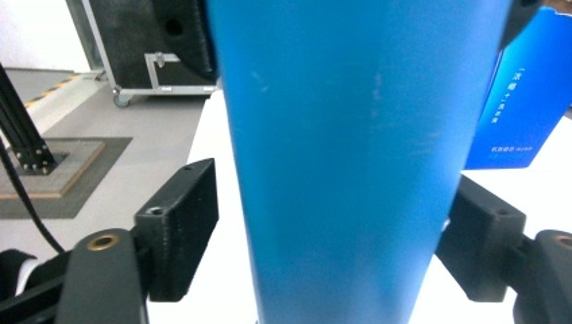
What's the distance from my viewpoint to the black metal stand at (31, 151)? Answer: about 130.6 cm
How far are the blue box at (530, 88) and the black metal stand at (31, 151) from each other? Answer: about 171.6 cm
